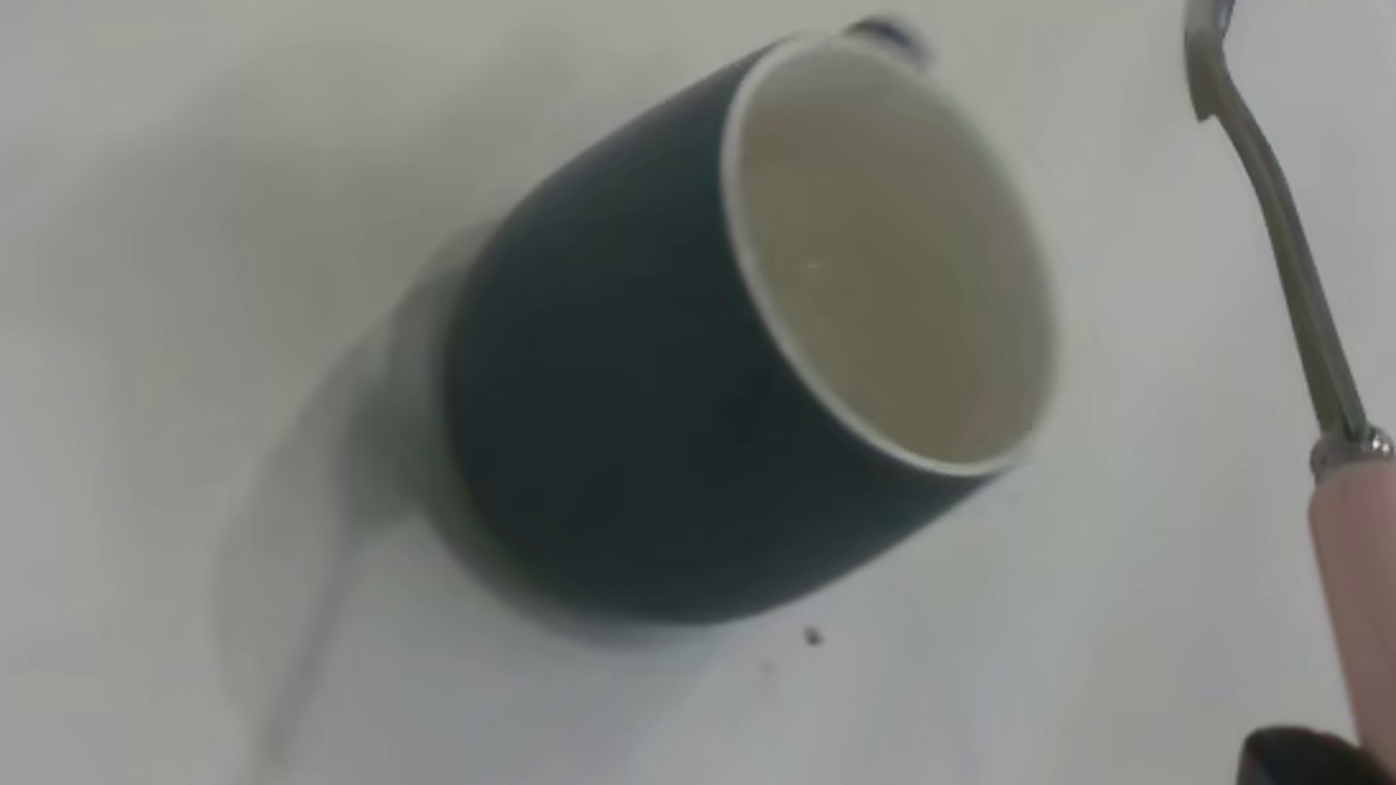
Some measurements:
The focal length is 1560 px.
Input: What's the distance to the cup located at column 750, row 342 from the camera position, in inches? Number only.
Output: 9.1
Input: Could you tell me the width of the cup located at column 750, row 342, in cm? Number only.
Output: 11.5
